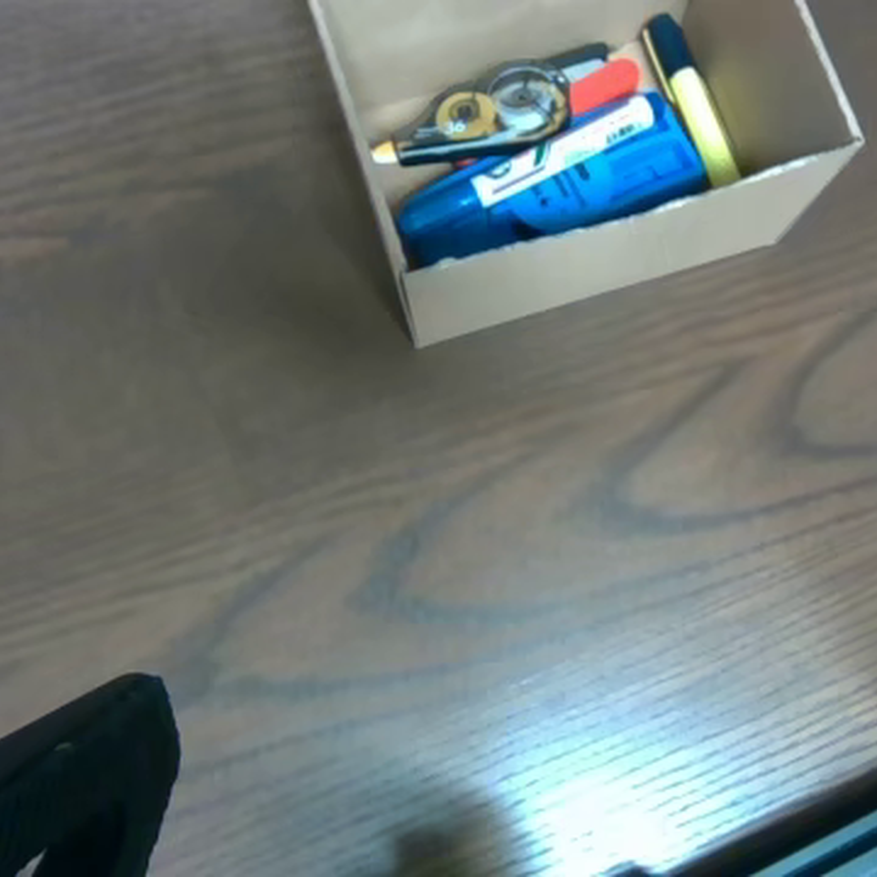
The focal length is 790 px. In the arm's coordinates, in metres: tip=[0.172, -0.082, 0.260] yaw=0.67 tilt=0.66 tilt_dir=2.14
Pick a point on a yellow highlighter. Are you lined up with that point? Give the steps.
Yellow highlighter: pixel (680, 81)
Where the gripper would land if it went straight down: (482, 631)
Error right in the picture ≈ 0.092 m
Error up in the picture ≈ 0.268 m
Picture right, in the arm's axes = (cos(yaw), sin(yaw)) = (cos(0.67), sin(0.67)) = (0.784, 0.621)
Picture up, in the arm's axes = (-sin(yaw), cos(yaw)) = (-0.621, 0.784)
Move = error right * picture right + error up * picture up = 0.092 * (0.784, 0.621) + 0.268 * (-0.621, 0.784) = (-0.094, 0.267) m
Target = tip + move = (0.172, -0.082) + (-0.094, 0.267) = (0.078, 0.185) m
Distance to move = sqrt((-0.094)^2 + 0.267^2) = 0.283 m
Lined up (within 0.02 m)? 0.283 >= 0.02, so no
